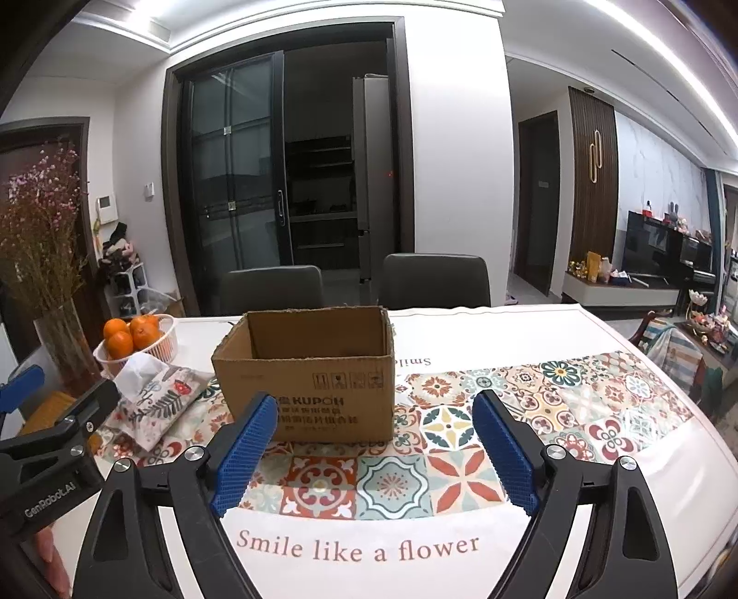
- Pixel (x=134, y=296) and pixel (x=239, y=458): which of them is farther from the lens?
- pixel (x=134, y=296)
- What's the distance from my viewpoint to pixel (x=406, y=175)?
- 1.37 m
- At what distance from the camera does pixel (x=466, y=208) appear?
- 1.44 m
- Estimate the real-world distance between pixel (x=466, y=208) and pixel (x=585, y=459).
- 1.42 m
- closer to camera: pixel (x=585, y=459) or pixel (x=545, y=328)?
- pixel (x=585, y=459)
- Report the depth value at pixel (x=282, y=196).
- 1.50 m
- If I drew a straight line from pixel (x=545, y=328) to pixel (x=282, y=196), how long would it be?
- 1.49 m
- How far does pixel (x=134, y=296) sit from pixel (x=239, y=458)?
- 2.10 m
